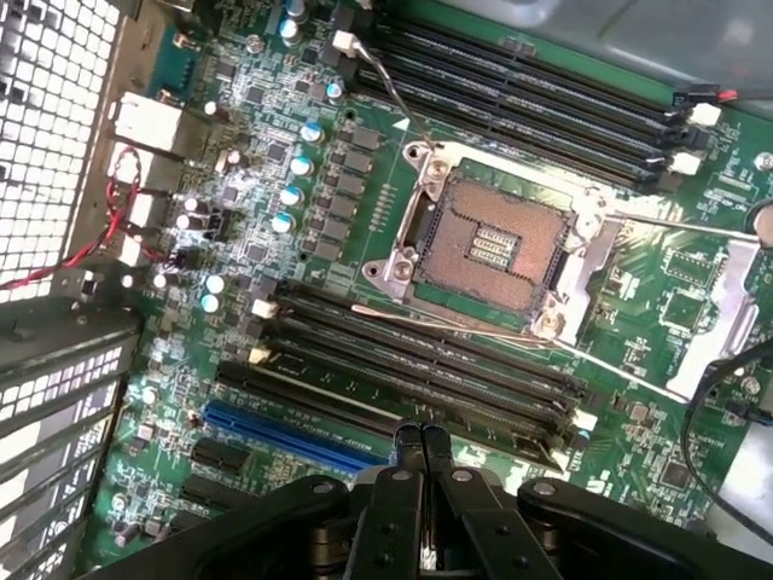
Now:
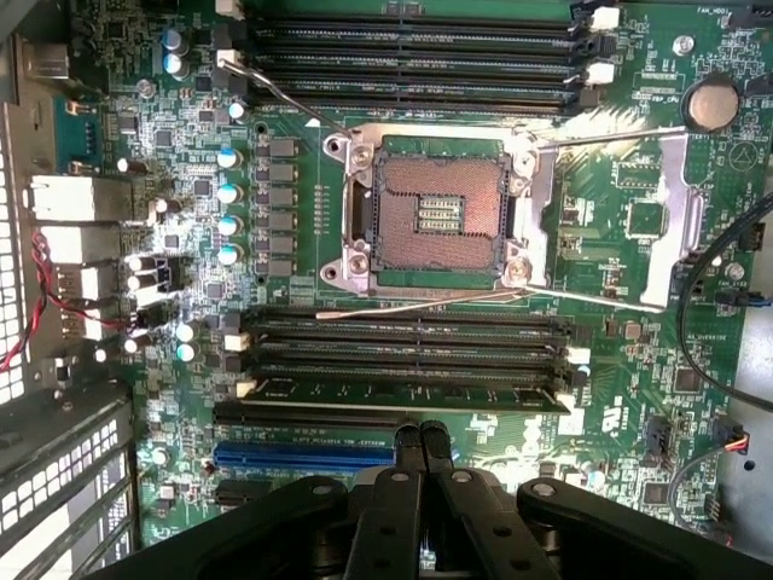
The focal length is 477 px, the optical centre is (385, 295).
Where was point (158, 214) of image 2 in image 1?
[227, 164]
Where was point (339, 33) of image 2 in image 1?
[452, 50]
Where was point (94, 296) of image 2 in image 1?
[141, 223]
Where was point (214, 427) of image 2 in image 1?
[212, 383]
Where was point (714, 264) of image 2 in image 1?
[736, 373]
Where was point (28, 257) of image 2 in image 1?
[95, 167]
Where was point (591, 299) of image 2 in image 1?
[614, 370]
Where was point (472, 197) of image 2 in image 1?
[529, 241]
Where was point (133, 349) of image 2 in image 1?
[160, 285]
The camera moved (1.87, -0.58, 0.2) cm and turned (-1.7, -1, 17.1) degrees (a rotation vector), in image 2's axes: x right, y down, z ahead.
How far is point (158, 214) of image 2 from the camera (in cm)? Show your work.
In image 1: (227, 164)
Lens distortion: small
Without the rotation = (227, 164) rotated by (1.7, 1, -17.1) degrees = (201, 201)
Parallax in x = 201 − 158 = 43 px
Pixels from centre = 201 − 385 = -184 px
Depth = (focal length × move right − pixels from centre × move ahead) / parallax = (477 × 1.87 − (-184) × 0.2) / 43 = (891.99 − (-36.8)) / 43 = 928.79 / 43 = 21.6 cm
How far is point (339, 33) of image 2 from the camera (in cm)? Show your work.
In image 1: (452, 50)
Lens distortion: small
Without the rotation = (452, 50) rotated by (1.7, 1, -17.1) degrees = (383, 21)
Parallax in x = 383 − 339 = 44 px
Pixels from centre = 383 − 385 = -2 px
Depth = (focal length × move right − pixels from centre × move ahead) / parallax = (477 × 1.87 − (-2) × 0.2) / 44 = (891.99 − (-0.4)) / 44 = 892.39 / 44 = 20.3 cm
